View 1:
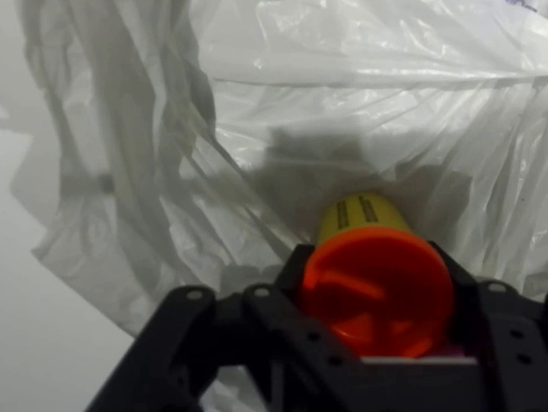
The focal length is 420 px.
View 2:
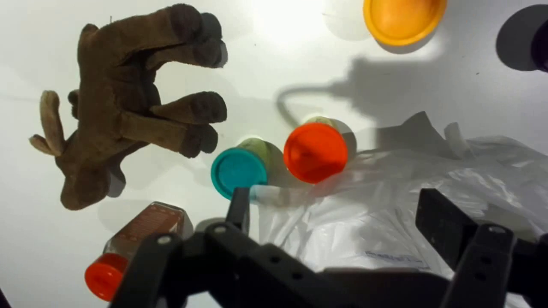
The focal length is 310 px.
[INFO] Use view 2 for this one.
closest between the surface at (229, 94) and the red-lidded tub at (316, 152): The red-lidded tub at (316, 152).
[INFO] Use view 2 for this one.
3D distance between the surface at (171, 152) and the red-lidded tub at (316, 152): 17.0 cm.
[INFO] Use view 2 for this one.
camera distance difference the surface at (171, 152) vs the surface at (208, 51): 7.3 cm.
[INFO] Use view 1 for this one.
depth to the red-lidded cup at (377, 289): 13.5 cm.
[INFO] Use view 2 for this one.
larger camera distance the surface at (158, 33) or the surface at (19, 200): The surface at (19, 200).
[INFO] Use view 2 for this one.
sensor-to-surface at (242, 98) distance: 30.3 cm.
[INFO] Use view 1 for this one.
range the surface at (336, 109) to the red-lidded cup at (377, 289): 7.2 cm.
